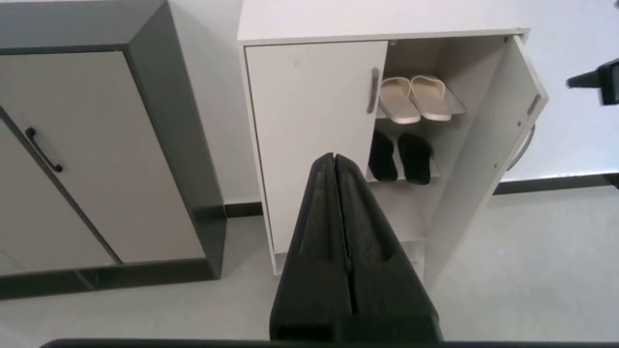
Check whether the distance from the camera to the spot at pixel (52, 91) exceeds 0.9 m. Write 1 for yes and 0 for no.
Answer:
0
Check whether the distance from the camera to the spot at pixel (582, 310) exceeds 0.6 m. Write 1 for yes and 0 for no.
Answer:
1
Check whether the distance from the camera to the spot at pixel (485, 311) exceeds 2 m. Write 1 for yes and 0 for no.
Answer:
0
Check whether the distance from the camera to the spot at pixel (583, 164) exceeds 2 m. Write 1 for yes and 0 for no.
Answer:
0
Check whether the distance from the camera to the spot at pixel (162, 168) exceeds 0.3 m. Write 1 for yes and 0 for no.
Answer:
1
